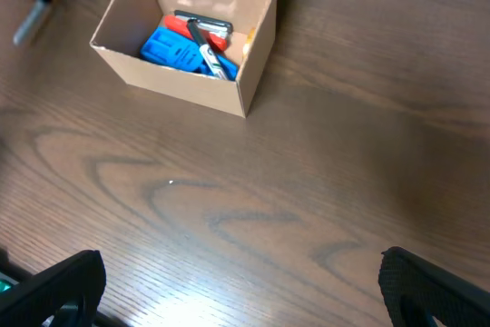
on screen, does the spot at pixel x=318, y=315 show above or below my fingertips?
below

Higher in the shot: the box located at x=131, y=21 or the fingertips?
the box located at x=131, y=21

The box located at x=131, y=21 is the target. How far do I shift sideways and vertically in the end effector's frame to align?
15.2 centimetres to the left, then 8.0 centimetres up

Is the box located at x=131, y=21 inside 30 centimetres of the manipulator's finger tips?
no

